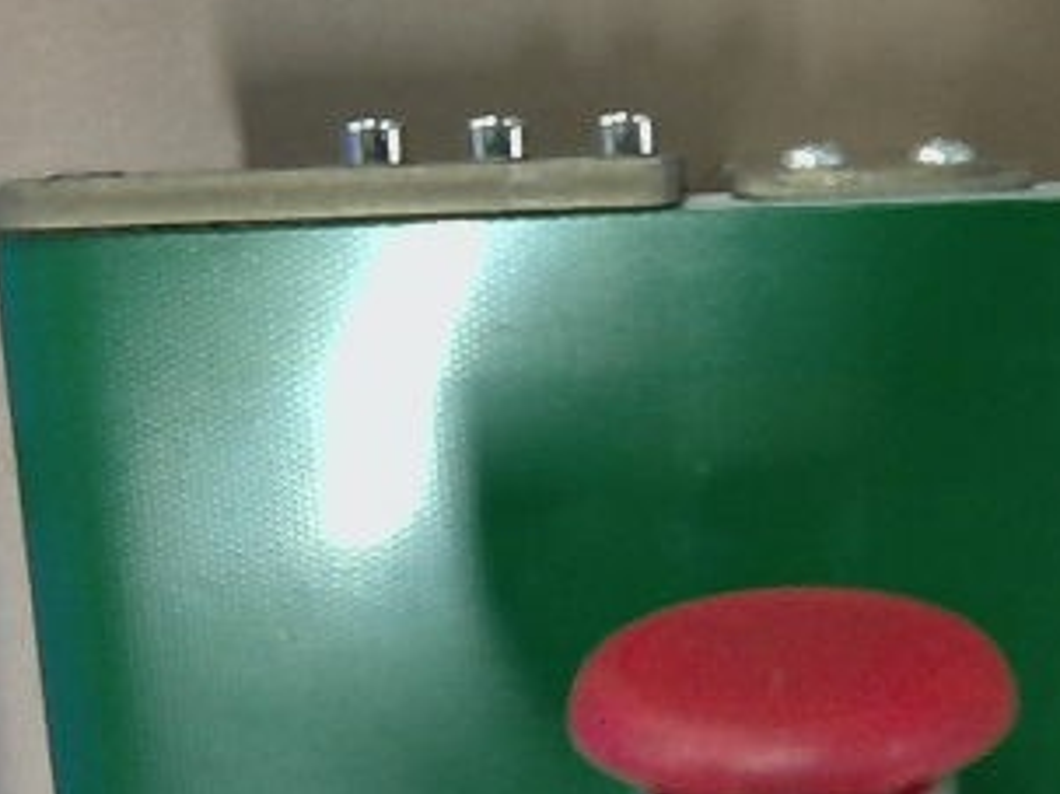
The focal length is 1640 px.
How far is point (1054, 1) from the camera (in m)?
0.249
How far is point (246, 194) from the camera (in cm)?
19.2
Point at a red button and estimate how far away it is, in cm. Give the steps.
Pixel: (781, 711)
Endpoints: (571, 711), (1016, 711)
Size in pixels = 1016 - 571 = 445 px
Real size ≈ 4.2 cm
Distance = focal length * real size / size in pixels = 1640 * 4.2 / 445 = 15.5 cm
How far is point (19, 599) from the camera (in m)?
0.272
